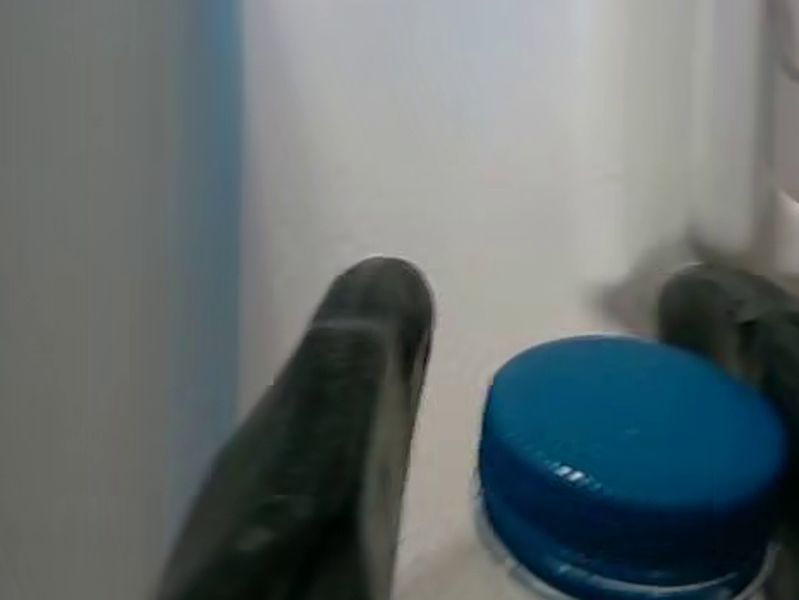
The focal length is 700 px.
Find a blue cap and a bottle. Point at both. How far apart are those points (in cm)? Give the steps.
Blue cap: pixel (633, 461), depth ≈ 6.5 cm
Bottle: pixel (617, 544), depth ≈ 6.3 cm
Offset in the image plane ≈ 0.7 cm
Depth offset = 6.5 - 6.3 = 0.2 cm
Distance = √(offset in the image plane² + depth offset²) = √(0.7² + 0.2²) = 0.7 cm
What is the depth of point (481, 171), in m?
0.142
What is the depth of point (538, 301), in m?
0.139
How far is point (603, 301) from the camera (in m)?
0.137
